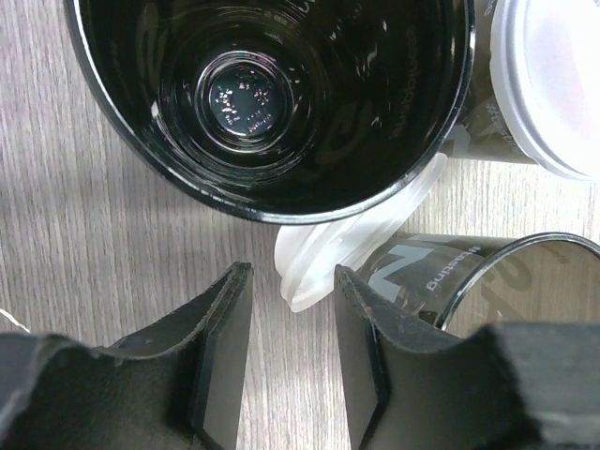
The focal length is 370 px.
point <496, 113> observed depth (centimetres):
12.4
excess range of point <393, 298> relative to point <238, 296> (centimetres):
4.0
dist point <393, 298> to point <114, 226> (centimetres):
12.9
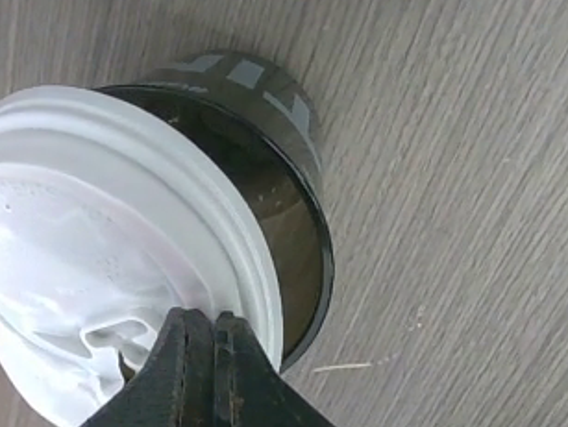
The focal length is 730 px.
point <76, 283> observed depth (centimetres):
15.0
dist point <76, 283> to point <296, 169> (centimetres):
5.7
